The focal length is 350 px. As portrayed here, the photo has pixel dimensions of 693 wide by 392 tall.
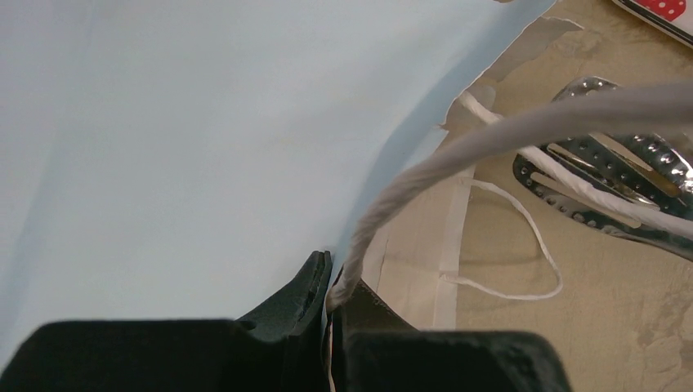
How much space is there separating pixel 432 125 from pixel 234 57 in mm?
164

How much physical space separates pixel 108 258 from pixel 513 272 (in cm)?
32.4

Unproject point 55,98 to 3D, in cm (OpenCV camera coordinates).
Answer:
(-22.3, -7.7, 26.3)

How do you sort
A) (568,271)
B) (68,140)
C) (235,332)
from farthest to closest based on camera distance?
1. (568,271)
2. (68,140)
3. (235,332)

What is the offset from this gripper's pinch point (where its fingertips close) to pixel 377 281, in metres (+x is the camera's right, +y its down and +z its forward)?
(0.027, 0.039, 0.124)

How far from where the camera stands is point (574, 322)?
29.0 cm

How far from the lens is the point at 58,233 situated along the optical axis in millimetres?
268

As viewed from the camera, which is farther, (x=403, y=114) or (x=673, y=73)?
(x=673, y=73)

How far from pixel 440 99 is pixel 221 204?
0.192 metres

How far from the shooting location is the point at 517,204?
0.286 m

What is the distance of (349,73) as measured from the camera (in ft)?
0.904

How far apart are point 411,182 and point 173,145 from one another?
0.777 feet

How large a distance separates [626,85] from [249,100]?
0.314m

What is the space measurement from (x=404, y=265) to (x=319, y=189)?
0.089 metres

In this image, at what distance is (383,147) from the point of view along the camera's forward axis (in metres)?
0.272

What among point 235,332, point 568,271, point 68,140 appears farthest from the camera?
point 568,271

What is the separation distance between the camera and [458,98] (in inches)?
10.78

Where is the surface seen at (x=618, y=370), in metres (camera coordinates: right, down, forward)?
(0.224, 0.143, 0.292)

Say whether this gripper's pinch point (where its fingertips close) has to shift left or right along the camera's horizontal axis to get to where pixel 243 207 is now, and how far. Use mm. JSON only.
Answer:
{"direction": "left", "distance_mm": 78}

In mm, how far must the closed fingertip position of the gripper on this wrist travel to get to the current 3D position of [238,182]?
156

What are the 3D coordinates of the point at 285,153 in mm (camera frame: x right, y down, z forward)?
(-51, -36, 274)

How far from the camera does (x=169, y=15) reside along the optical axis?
0.885 ft

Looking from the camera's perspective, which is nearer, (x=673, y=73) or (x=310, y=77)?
(x=310, y=77)

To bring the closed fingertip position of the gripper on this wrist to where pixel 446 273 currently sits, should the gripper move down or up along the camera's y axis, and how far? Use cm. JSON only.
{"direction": "down", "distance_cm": 3.5}

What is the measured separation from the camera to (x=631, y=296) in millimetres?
294

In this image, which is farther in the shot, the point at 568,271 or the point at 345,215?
the point at 568,271

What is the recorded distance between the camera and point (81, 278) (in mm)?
271
